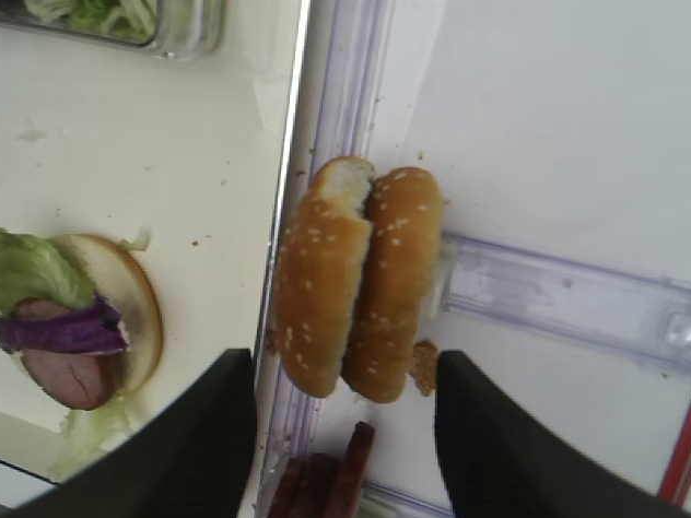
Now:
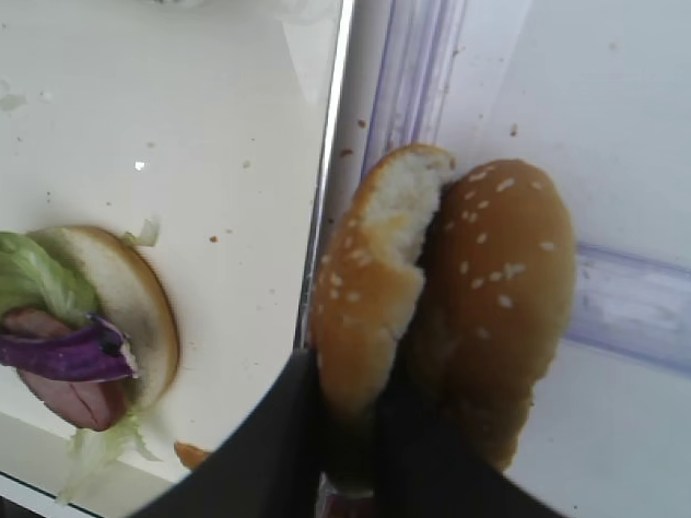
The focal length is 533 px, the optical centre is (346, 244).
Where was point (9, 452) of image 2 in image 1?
[0, 444]
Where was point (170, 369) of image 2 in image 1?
[153, 357]
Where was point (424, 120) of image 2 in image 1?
[357, 148]
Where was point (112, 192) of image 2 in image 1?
[113, 207]
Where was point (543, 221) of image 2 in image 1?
[421, 194]
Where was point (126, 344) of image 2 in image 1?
[122, 322]
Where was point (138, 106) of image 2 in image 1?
[140, 138]
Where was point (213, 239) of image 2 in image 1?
[195, 243]
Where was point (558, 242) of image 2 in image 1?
[429, 205]
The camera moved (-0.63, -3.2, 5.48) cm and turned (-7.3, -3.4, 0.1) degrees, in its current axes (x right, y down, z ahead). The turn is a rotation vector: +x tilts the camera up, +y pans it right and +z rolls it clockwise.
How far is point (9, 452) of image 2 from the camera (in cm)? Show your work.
Match in image 1: (0, 444)
Lens distortion: small
With the camera's turn undone = (0, 444) rotated by (7.3, 3.4, -0.1) degrees = (55, 365)
Shift in y = 365 - 452 = -87 px
Pixels from centre = 365 - 244 = 121 px
Depth = (focal length * move down - pixels from centre * move ahead) / shift = (533 * (-3.2) - 121 * 5.48) / (-87) = (-1705.6 - 663.08) / (-87) = -2368.68 / (-87) = 27.2 cm
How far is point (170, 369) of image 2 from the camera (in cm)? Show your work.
Match in image 1: (153, 357)
Lens distortion: small
With the camera's turn undone = (153, 357) rotated by (7.3, 3.4, -0.1) degrees = (191, 286)
Shift in y = 286 - 369 = -83 px
Pixels from centre = 286 - 244 = 42 px
Depth = (focal length * move down - pixels from centre * move ahead) / shift = (533 * (-3.2) - 42 * 5.48) / (-83) = (-1705.6 - 230.16) / (-83) = -1935.76 / (-83) = 23.3 cm
